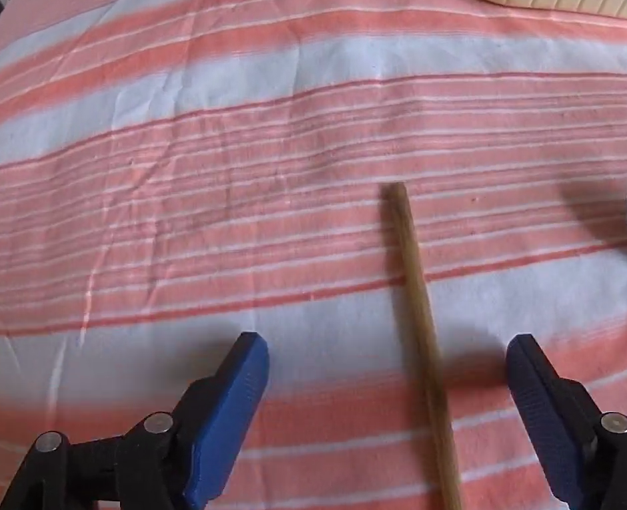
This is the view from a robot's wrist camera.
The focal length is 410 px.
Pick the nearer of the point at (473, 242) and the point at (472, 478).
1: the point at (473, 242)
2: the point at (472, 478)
2
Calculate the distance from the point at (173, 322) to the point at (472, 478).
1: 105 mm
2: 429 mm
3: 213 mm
1
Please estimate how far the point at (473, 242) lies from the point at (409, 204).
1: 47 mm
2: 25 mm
2
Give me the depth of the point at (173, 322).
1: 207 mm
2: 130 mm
2
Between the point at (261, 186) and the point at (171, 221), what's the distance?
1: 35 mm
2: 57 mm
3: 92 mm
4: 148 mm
1
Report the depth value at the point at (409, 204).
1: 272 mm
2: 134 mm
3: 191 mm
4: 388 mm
2
